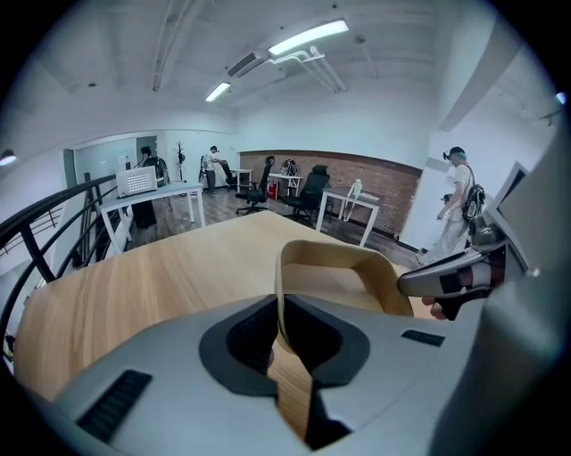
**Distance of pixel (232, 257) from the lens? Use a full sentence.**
The distance between the lens and pixel (232, 257) is 0.4 meters.

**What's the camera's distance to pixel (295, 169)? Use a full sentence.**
The depth of pixel (295, 169) is 3.1 meters.

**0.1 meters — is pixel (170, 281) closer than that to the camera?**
No

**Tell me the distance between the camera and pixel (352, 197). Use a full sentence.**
The scene depth at pixel (352, 197) is 1.5 meters.

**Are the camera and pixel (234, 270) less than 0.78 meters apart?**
Yes

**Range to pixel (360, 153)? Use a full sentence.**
In this image, the depth of pixel (360, 153) is roughly 2.1 meters.

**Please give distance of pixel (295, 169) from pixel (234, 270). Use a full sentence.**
The distance separating pixel (295, 169) and pixel (234, 270) is roughly 3.2 meters.

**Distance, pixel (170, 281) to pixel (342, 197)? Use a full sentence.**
Between pixel (170, 281) and pixel (342, 197), the distance is 1.7 meters.

